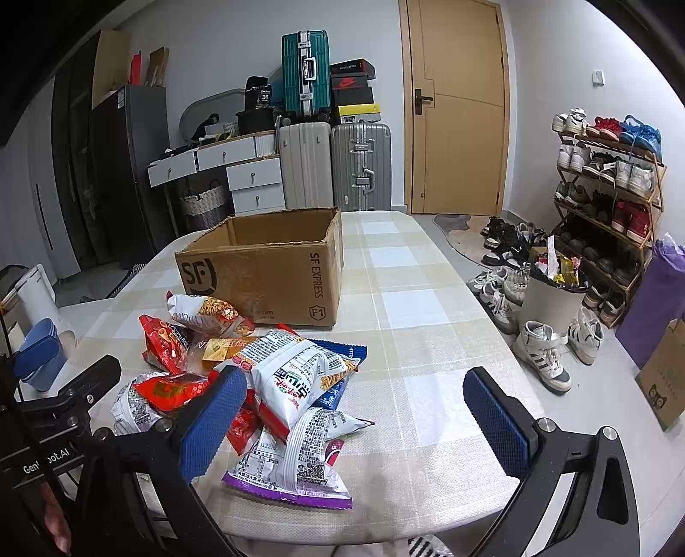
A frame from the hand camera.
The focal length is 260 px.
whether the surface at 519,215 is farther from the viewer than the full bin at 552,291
Yes.
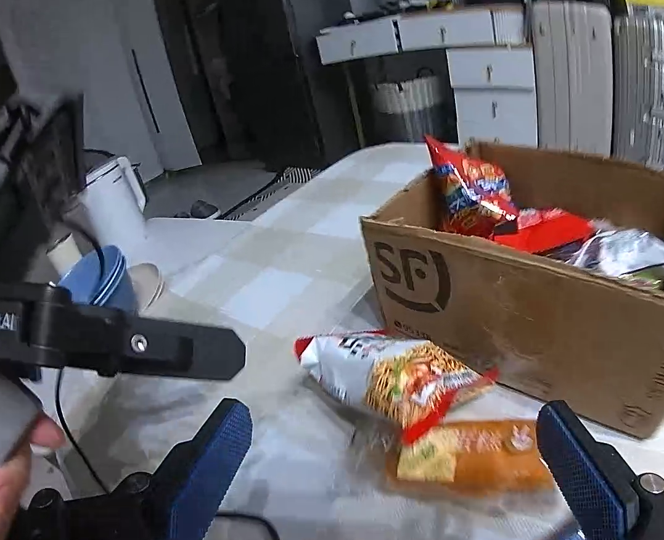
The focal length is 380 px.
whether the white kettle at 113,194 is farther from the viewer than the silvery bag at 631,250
Yes.
